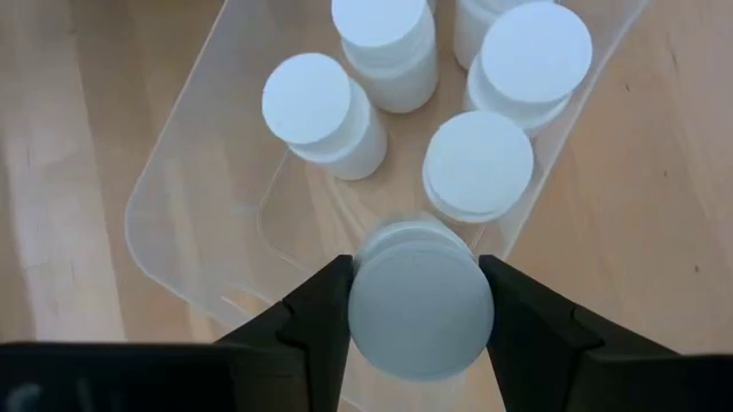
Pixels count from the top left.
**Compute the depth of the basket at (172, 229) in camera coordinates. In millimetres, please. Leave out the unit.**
226

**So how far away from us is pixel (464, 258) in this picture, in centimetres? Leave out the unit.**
8.7

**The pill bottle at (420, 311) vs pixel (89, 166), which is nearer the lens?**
pill bottle at (420, 311)

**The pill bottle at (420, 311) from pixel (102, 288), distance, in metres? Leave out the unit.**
0.233

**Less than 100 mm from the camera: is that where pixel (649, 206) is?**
no

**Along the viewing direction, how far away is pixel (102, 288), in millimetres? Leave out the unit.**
232

